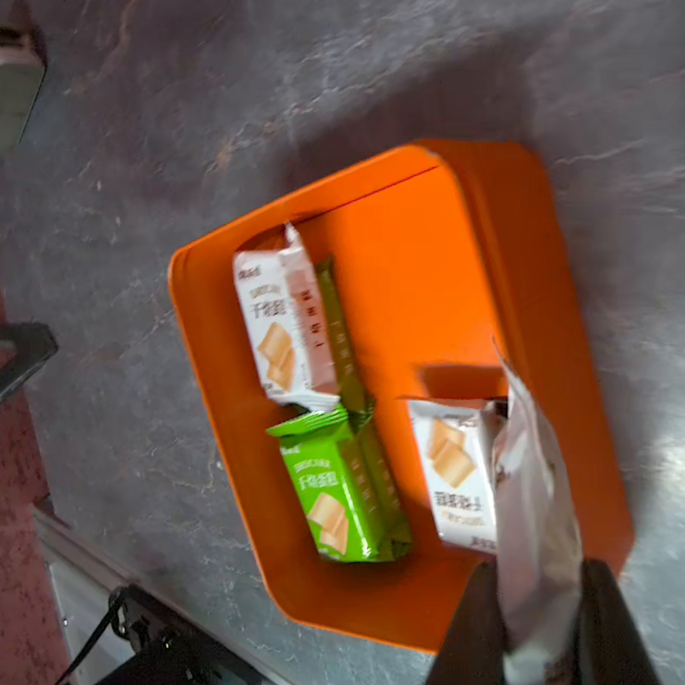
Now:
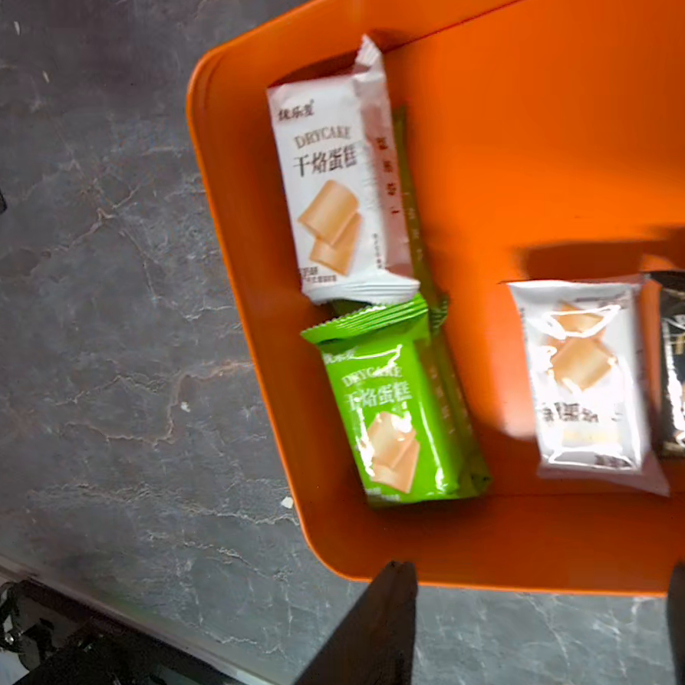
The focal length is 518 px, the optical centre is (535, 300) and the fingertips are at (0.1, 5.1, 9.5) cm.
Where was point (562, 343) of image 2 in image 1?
[439, 448]
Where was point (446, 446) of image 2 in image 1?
[368, 521]
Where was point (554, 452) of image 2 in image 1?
[443, 530]
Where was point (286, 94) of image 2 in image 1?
[243, 259]
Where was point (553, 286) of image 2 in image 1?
[428, 404]
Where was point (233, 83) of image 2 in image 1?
[204, 258]
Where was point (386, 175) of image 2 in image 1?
[311, 318]
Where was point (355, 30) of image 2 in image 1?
[285, 217]
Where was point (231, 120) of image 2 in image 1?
[205, 281]
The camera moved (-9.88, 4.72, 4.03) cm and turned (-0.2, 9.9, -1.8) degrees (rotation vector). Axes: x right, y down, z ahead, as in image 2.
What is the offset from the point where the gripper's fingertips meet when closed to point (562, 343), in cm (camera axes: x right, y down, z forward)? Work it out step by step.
Match in image 1: (439, 448)
Lens distortion: small
Without the rotation = (439, 448) rotated by (0.2, -9.9, 1.8) degrees = (338, 449)
Disparity in x = 338 - 562 = -224 px
Pixels from centre = 338 - 535 = -197 px
Depth = (focal length · move right - pixels from centre · move ahead) / disparity = (518 · (-9.88) - (-197) · 4.03) / (-224) = (-5117.84 - (-793.91)) / (-224) = -4323.93 / (-224) = 19.3 cm
Right of the camera = (x - centre x) · depth / focal length = (562 - 535) · 19.3 / 518 = 1.0 cm
Down from the camera = (y - centre y) · depth / focal length = (343 - 300) · 19.3 / 518 = 1.6 cm
From the fingertips = (right, down, depth) - fingertips = (1.0, 1.6, 19.3) - (0.1, 5.1, 9.5) = (0.9, -3.5, 9.8) cm
If I closed now, would that point be between the fingertips? no
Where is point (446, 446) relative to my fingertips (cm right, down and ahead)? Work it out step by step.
Match in image 1: (368, 521)
Lens distortion: small
Without the rotation = (368, 521) rotated by (0.2, -9.9, 1.8) degrees = (255, 529)
Disparity in x = 255 - 446 = -191 px
Pixels from centre = 255 - 535 = -280 px
Depth = (focal length · move right - pixels from centre · move ahead) / disparity = (518 · (-9.88) - (-280) · 4.03) / (-191) = (-5117.84 - (-1128.4)) / (-191) = -3989.44 / (-191) = 20.9 cm
Right of the camera ≈ -3.6 cm
Down from the camera ≈ 5.5 cm
From the fingertips = (right, down, depth) - fingertips = (-3.6, 5.5, 20.9) - (0.1, 5.1, 9.5) = (-3.7, 0.4, 11.4) cm
If I closed now, would that point be between the fingertips? no
